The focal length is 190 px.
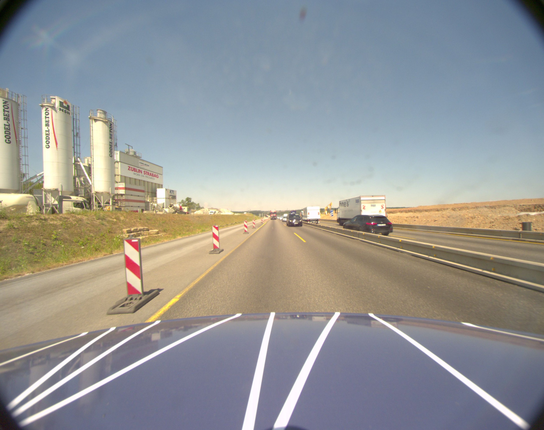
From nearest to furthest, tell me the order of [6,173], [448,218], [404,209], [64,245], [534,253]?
[534,253] < [64,245] < [448,218] < [6,173] < [404,209]

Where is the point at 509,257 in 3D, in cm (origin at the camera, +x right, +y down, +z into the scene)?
(820, 141, 661)

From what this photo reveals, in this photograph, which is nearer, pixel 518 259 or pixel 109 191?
pixel 518 259

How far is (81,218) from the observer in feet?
44.6

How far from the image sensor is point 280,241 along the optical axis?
40.8ft

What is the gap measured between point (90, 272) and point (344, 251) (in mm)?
9423

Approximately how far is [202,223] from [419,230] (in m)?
28.9

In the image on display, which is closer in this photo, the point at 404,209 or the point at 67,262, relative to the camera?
the point at 67,262

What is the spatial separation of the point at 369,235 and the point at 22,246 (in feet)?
54.7

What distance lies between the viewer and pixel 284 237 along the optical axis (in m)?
14.5

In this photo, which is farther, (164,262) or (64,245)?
(64,245)

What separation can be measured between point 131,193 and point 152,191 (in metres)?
12.9

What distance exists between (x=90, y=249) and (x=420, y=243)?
18362mm

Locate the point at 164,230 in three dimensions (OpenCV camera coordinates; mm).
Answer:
(-11181, 1340, 19655)

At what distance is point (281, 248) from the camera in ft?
31.8

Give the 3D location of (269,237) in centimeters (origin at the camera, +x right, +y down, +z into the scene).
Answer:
(-26, 156, 1458)

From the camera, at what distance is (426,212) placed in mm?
50086

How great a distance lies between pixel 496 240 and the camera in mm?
10205

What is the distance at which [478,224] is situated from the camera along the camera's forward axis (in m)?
16.3

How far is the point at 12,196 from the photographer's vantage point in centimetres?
2147

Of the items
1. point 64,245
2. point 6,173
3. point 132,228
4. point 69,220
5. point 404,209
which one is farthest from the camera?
point 404,209

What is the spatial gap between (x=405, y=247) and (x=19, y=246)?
54.9 feet

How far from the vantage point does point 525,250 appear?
306 inches
